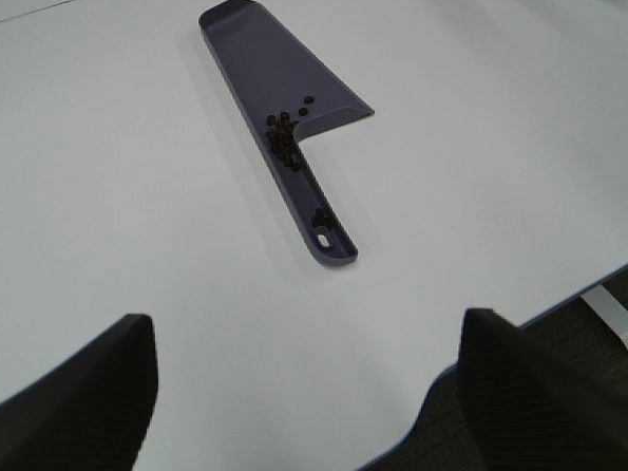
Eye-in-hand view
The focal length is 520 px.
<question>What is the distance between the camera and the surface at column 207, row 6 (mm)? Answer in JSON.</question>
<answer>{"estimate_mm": 565}</answer>
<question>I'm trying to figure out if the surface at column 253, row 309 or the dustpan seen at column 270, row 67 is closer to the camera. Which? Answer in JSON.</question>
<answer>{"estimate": "surface at column 253, row 309"}</answer>
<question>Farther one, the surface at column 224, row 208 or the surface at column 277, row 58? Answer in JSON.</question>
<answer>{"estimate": "surface at column 277, row 58"}</answer>
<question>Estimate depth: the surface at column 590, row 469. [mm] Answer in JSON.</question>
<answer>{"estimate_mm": 73}</answer>
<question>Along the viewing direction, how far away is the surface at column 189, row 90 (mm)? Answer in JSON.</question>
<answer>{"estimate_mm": 501}</answer>
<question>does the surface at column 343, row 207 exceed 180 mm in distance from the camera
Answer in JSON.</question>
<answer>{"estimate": true}</answer>
